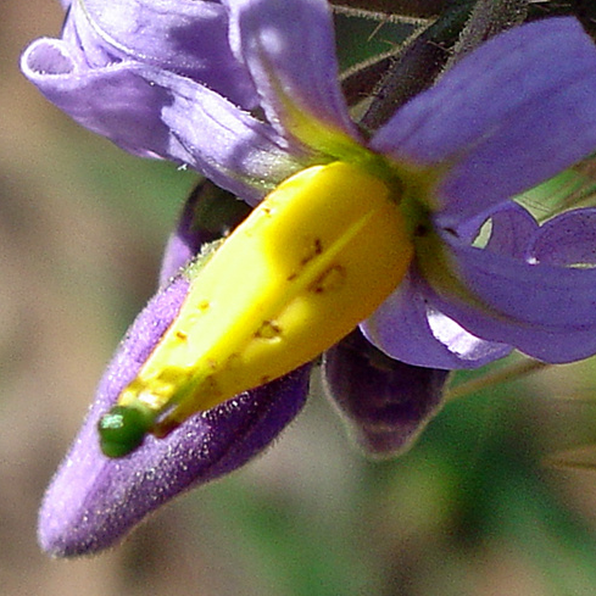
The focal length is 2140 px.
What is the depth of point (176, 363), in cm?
6.1
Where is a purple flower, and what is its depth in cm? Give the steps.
Location: (441, 178)
Opposite edges: (67, 552), (547, 20)
Size in pixels = sqrt((547 - 67)**2 + (552 - 20)**2) = 717 px
True size ~ 2.1 cm
Depth = focal length * true size / size in pixels = 2140 * 2.1 / 717 = 6.3 cm
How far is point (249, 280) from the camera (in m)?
0.062
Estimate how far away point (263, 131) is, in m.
0.065
